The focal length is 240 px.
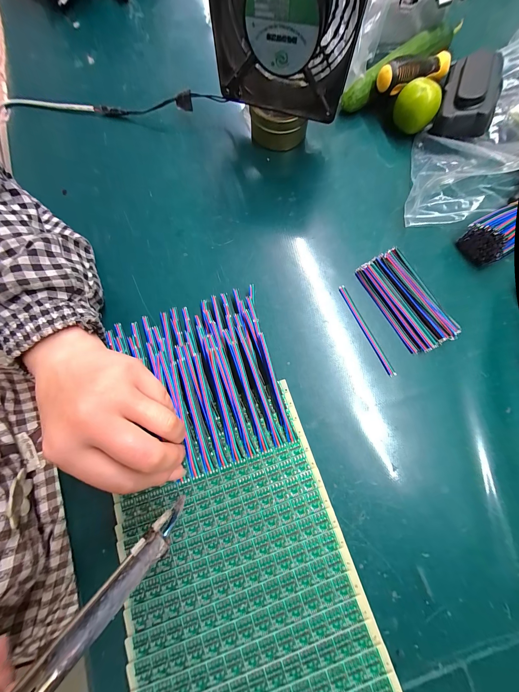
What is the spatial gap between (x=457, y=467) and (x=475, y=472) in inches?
0.57

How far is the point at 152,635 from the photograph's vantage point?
0.168 meters

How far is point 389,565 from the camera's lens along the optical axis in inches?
7.72

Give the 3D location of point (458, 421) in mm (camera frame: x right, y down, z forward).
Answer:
(176, 67, 216)

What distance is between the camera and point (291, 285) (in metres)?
0.246

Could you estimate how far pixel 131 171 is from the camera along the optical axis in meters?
0.279

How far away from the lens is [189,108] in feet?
0.925

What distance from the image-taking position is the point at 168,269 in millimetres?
252

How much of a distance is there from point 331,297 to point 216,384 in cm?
14.1

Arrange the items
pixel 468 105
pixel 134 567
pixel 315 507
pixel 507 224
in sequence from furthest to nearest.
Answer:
pixel 468 105
pixel 507 224
pixel 315 507
pixel 134 567

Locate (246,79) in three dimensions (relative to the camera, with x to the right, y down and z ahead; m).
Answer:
(-0.013, -0.263, 0.242)

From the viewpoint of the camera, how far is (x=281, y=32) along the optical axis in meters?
0.198

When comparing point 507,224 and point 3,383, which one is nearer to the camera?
point 507,224

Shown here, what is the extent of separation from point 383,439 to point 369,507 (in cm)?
5.7

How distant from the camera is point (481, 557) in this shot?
19.7cm

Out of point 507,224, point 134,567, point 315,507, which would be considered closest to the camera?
point 134,567

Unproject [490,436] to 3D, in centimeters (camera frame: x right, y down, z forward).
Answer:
(20.1, 7.9, 21.3)

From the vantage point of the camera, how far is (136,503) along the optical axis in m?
0.198

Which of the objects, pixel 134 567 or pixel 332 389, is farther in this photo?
pixel 332 389

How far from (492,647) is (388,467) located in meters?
0.140

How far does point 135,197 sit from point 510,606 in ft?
1.645

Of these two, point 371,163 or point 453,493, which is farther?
point 371,163

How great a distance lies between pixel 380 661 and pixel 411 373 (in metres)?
0.201
